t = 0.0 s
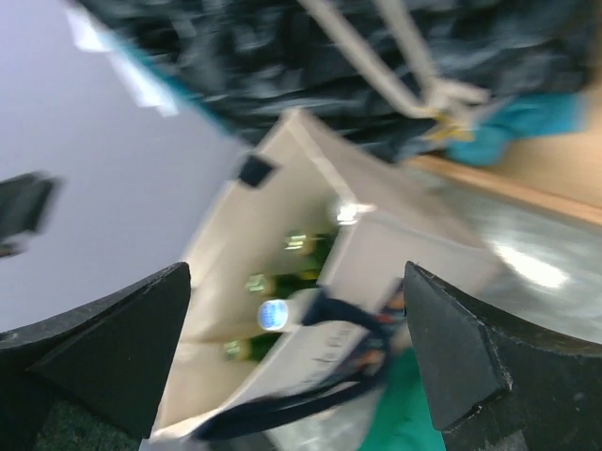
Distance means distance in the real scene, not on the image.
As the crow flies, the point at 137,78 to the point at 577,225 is 528 millimetres.
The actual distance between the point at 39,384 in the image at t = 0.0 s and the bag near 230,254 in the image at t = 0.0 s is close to 360 millimetres.
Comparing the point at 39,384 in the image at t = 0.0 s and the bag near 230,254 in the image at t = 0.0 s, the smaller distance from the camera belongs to the point at 39,384 in the image at t = 0.0 s.
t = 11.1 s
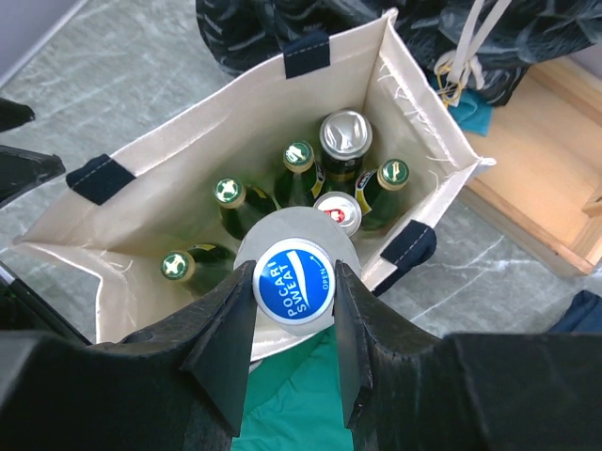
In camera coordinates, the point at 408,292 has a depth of 504 millimetres.
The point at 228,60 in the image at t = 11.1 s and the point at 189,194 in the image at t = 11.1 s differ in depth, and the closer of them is the point at 189,194 in the image at t = 11.1 s.
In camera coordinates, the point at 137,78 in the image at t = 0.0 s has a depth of 458 millimetres.
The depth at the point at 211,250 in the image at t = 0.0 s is 411 millimetres.
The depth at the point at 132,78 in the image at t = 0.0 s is 463 millimetres.
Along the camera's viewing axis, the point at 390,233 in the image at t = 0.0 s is 283 millimetres out.
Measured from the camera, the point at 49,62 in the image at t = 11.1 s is 562 millimetres away.
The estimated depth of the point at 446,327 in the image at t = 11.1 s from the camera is 497 millimetres.
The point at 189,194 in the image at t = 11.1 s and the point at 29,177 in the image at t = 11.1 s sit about 141 millimetres from each other.
